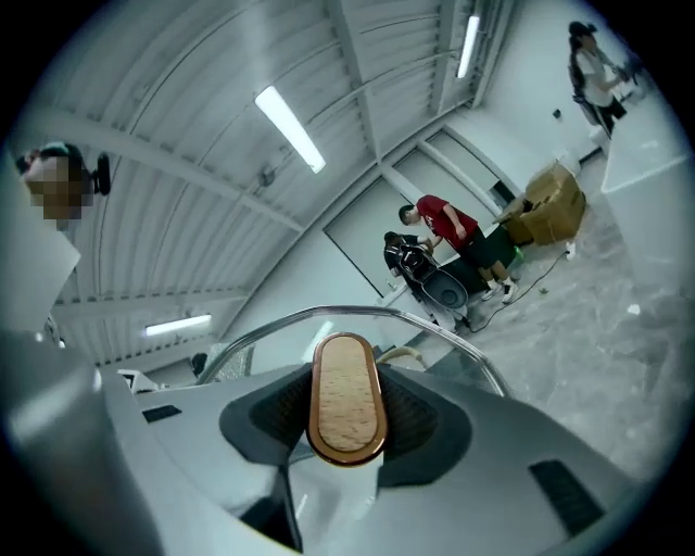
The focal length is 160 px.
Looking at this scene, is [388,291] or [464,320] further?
[388,291]

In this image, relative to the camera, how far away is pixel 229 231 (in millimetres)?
1969

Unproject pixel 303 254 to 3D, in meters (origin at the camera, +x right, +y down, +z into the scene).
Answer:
(-0.892, -0.580, 3.163)

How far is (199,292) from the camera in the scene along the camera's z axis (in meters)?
2.290

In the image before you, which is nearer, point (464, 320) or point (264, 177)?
point (264, 177)

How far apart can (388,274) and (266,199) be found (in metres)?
2.291

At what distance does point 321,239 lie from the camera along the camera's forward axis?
120.78 inches

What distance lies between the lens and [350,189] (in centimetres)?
289.0

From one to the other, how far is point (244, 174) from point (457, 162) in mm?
3716

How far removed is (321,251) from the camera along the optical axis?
3071 mm

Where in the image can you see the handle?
(345, 393)

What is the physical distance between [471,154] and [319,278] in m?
4.088

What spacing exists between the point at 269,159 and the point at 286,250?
72.29 inches

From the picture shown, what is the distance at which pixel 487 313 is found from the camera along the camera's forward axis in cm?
147.1

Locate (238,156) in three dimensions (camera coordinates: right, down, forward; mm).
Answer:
(-1157, -1337, 1269)

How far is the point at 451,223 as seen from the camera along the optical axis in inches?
58.36

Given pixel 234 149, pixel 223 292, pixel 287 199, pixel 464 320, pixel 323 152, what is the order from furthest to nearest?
pixel 223 292 > pixel 287 199 > pixel 323 152 > pixel 464 320 > pixel 234 149

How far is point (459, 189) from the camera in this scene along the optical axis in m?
2.479
